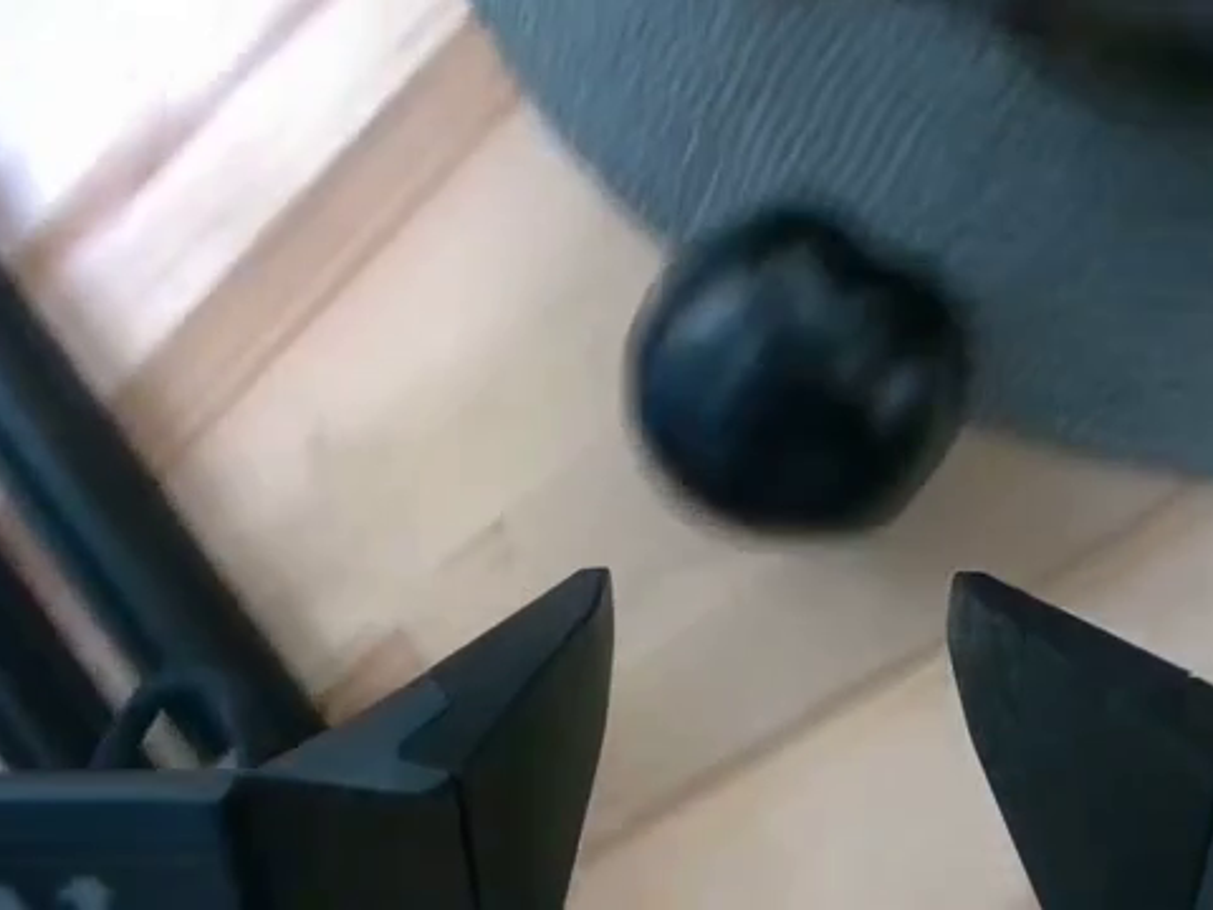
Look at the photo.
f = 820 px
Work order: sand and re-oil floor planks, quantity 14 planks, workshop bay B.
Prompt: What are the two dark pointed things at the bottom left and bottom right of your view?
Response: Your gripper's fingers

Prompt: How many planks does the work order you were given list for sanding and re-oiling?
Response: The work order lists 14 planks.

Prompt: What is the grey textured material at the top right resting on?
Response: It is resting on a light wooden surface.

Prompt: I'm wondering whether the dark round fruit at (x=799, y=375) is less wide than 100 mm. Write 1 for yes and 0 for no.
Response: 1

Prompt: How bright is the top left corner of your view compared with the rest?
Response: Much brighter, almost washed out

